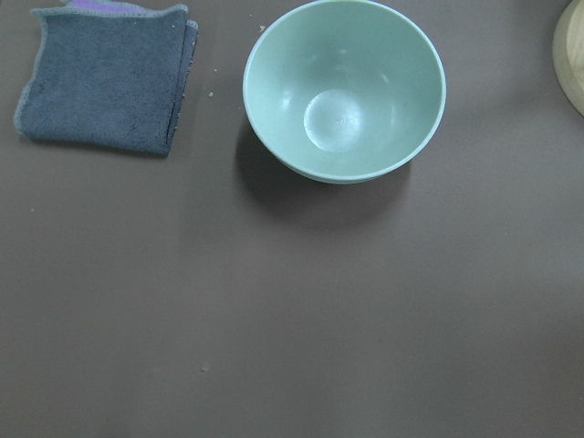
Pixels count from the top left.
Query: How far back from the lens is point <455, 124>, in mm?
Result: Point <455, 124> sits 332 millimeters from the camera.
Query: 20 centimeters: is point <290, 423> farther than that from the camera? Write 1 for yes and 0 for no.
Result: 1
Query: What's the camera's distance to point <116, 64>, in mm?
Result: In camera coordinates, point <116, 64> has a depth of 341 millimeters.
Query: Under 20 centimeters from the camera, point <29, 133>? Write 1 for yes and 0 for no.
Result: 0
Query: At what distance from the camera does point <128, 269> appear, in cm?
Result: Looking through the camera, point <128, 269> is about 31.4 centimeters away.
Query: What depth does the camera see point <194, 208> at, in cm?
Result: In camera coordinates, point <194, 208> has a depth of 32.3 centimeters.
